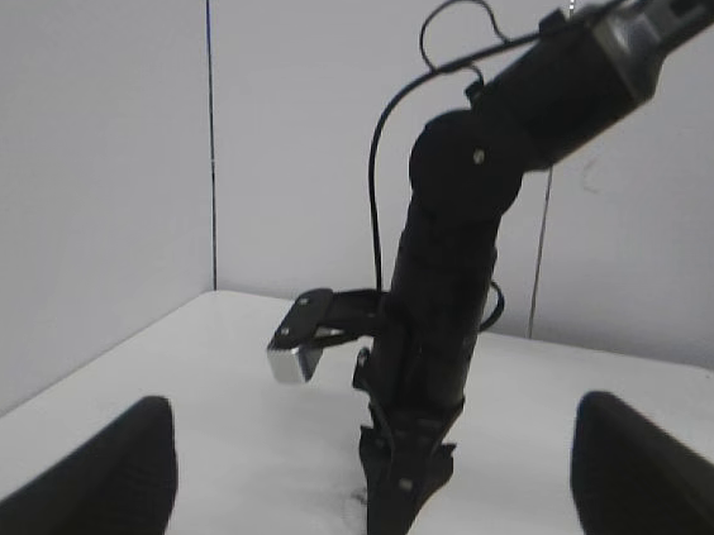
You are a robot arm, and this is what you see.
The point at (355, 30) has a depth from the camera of 67.4cm.
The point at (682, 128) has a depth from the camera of 58.8cm.
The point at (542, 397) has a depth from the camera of 53.7cm.
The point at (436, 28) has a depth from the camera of 64.8cm.
